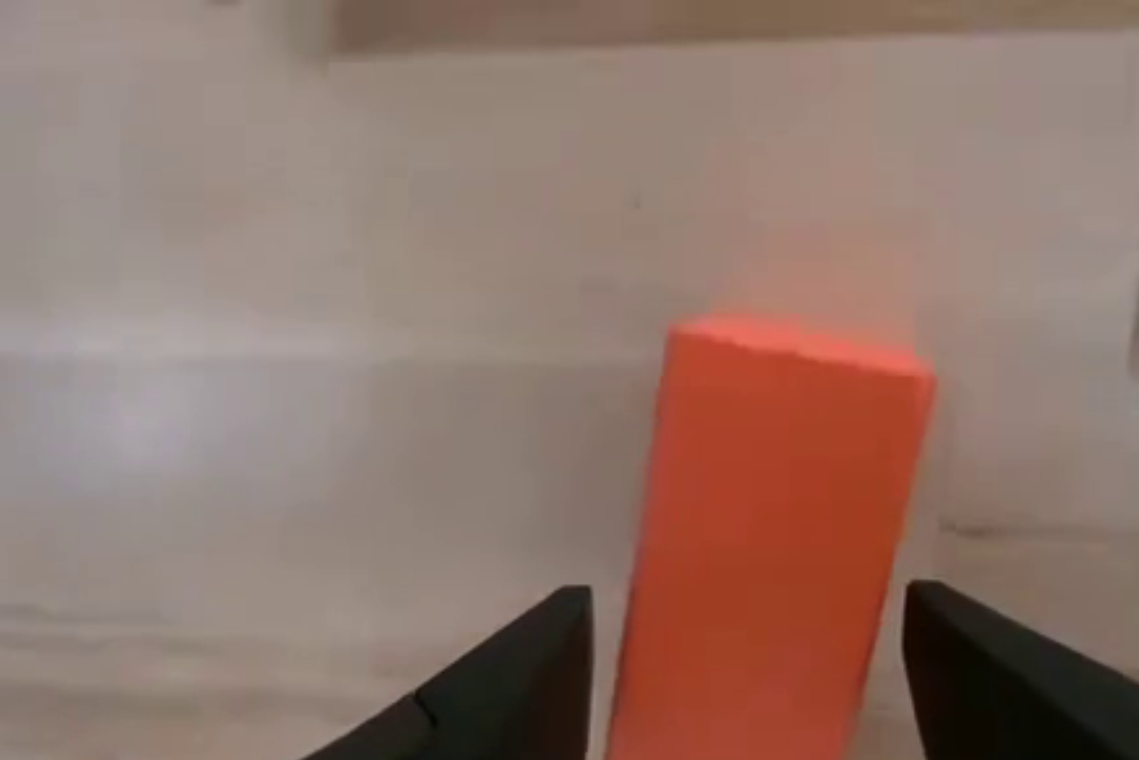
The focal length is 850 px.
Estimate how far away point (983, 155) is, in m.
0.114
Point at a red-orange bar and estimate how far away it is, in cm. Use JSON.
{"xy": [795, 408], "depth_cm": 9.3}
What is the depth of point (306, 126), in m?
0.129
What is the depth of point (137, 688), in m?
0.159
